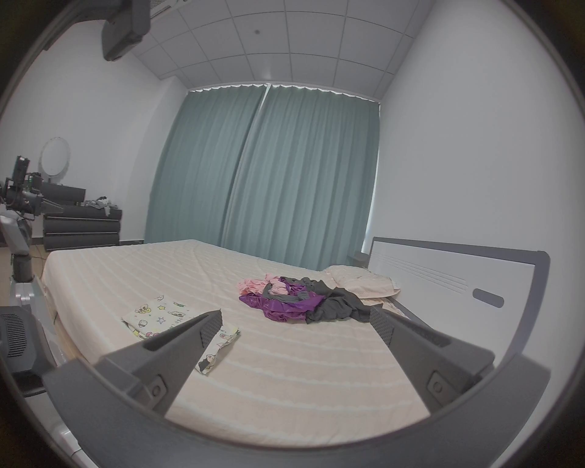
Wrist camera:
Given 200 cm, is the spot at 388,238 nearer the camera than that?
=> Yes.
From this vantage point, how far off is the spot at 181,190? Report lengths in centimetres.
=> Roughly 201.6 cm.
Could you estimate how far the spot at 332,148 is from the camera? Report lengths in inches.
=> About 72.1 in.
